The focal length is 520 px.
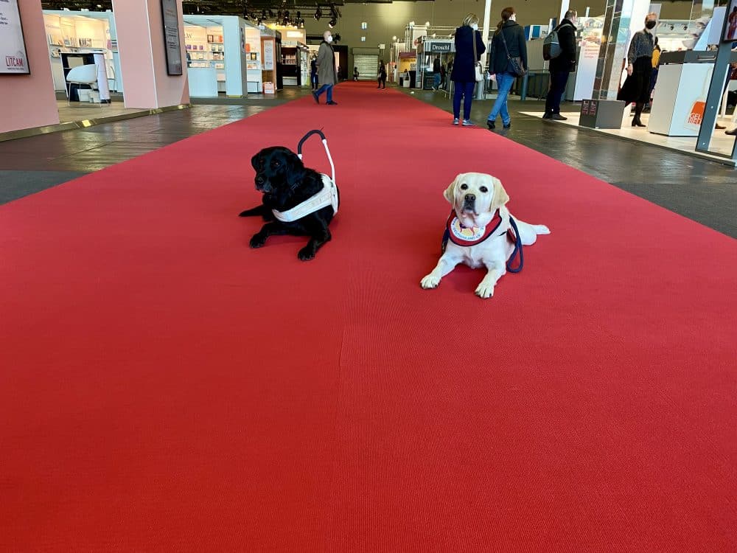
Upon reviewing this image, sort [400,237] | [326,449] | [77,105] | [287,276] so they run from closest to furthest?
[326,449]
[287,276]
[400,237]
[77,105]

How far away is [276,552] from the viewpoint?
4.15 ft

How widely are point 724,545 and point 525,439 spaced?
554 mm

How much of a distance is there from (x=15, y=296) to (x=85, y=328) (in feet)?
1.98

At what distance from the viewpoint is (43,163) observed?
6219 mm

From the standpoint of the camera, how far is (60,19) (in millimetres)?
21125

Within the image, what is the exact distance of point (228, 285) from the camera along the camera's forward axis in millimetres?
2811

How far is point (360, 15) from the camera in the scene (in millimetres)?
45250

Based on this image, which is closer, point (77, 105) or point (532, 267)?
point (532, 267)

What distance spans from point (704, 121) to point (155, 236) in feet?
25.6

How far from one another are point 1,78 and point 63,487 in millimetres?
8712

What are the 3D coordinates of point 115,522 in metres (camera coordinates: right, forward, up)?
(-0.65, 1.34, -0.63)

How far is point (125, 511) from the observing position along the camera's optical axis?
1.37 metres

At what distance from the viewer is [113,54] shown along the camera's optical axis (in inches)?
788

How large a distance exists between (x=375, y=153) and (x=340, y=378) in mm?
5633

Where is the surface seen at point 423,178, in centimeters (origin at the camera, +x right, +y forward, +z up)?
(59, 564, 105)

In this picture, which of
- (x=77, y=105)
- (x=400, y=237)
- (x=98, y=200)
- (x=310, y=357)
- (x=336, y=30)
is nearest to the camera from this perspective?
(x=310, y=357)

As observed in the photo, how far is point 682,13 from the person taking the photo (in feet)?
118

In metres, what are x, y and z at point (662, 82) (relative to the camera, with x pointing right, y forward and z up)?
(5.50, 9.79, 3.62)

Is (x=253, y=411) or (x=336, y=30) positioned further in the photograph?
(x=336, y=30)

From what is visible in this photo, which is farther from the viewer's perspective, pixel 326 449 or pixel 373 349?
pixel 373 349

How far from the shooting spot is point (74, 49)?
2198 centimetres

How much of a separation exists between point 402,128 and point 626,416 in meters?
9.28
